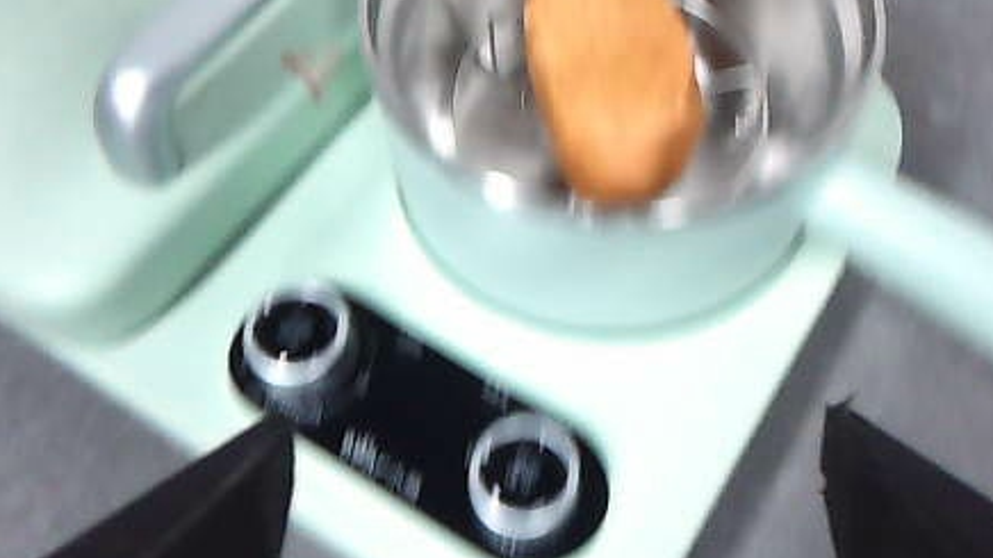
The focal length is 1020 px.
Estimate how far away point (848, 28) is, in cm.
30.9
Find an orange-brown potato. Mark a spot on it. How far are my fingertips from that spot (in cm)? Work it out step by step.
Where the fingertips would meet: pixel (561, 443), depth: about 12.3 cm
Orange-brown potato: pixel (616, 64), depth: about 30.0 cm
Ahead = object depth - fingertip depth = 30.0 - 12.3 = 17.7 cm
Right of the fingertips: about 1.7 cm
Down from the fingertips: about -6.9 cm
Straight-line distance = sqrt(ahead^2 + right^2 + down^2) = sqrt(17.7^2 + 1.7^2 + (-6.9)^2) = 19.1 cm
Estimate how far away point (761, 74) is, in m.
0.34
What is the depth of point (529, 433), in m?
0.31
